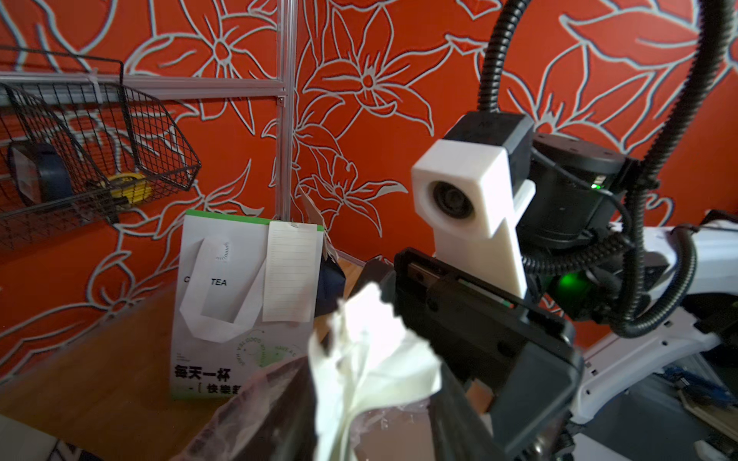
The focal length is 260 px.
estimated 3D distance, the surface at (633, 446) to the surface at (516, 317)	67.9 cm.
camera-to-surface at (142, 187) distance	36.0 cm.
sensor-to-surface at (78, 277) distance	45.0 cm.
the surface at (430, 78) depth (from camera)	57.9 cm.
